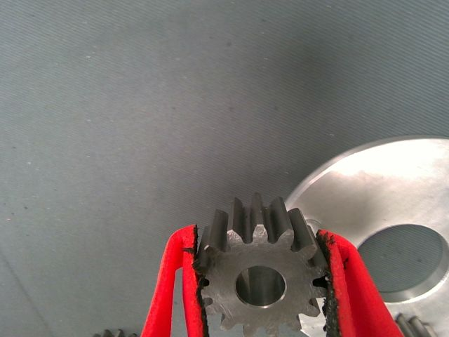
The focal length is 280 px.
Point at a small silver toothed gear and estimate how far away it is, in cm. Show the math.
Pixel: (261, 259)
Endpoints: (197, 266), (325, 263)
Size in pixels = √((325 − 197)² + (266 − 263)²) = 128 px
Actual size ≈ 3.7 cm
Depth = focal length × actual size / size in pixels = 280 × 3.7 / 128 = 8.1 cm
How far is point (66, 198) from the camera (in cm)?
15.6
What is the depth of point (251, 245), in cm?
7.7
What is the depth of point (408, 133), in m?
0.128
